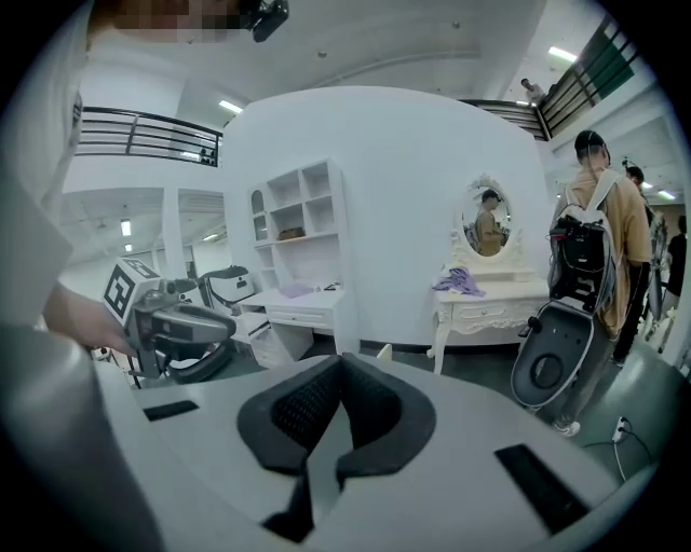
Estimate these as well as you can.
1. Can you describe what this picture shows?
A fisheye view from a gripper shows a bright white room with a desk and shelves, a dressing table with an oval mirror, and people standing on the right, one wearing a bulky backpack.
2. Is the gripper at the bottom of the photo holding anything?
No, there is nothing between its black jaws.
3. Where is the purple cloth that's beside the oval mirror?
On the white dressing table
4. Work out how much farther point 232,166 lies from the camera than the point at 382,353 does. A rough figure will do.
approximately 1.2 m
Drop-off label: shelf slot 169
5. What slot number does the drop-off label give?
The label gives slot 169.
